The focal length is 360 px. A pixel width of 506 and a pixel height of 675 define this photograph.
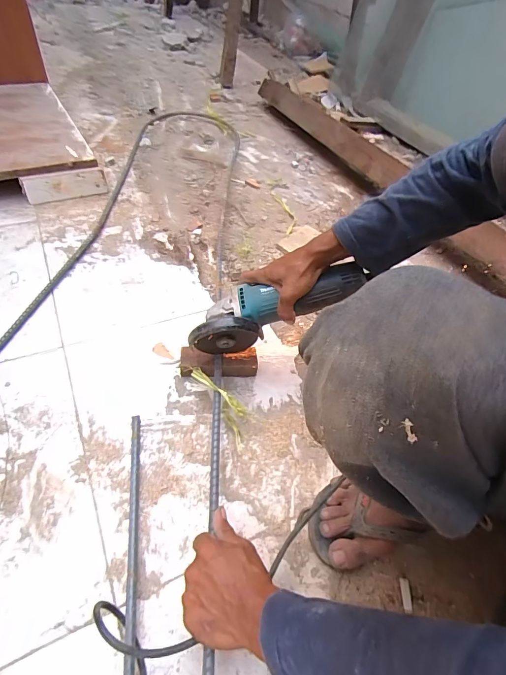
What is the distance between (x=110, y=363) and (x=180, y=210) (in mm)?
502

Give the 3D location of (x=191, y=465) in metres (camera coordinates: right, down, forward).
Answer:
(-0.087, 0.182, 0.512)

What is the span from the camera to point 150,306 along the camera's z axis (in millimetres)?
707

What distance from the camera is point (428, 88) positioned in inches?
63.87

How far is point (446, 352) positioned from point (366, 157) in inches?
42.71

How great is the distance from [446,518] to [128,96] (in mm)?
1720

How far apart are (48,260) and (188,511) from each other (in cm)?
59.3

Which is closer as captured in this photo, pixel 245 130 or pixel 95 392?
pixel 95 392

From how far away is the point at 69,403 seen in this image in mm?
555

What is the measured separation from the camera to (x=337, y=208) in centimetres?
104.1

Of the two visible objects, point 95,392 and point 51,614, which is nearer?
point 51,614

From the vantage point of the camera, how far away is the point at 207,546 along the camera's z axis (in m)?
0.37

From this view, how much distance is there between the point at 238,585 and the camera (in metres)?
0.34

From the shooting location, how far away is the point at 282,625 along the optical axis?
0.29 m

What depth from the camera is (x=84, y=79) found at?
59.31 inches

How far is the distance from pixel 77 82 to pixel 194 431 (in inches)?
63.97

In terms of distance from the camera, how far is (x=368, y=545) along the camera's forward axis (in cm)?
44.2

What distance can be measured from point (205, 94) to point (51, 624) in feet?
5.79

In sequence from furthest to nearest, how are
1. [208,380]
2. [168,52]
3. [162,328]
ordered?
[168,52] > [162,328] > [208,380]

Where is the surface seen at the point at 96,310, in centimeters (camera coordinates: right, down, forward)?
(-29.7, -5.2, 68.3)

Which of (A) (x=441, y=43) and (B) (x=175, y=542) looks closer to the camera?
(B) (x=175, y=542)

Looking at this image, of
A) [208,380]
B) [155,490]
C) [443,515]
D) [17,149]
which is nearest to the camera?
[443,515]

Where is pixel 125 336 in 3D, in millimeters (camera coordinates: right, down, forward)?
(-227, -1, 646)
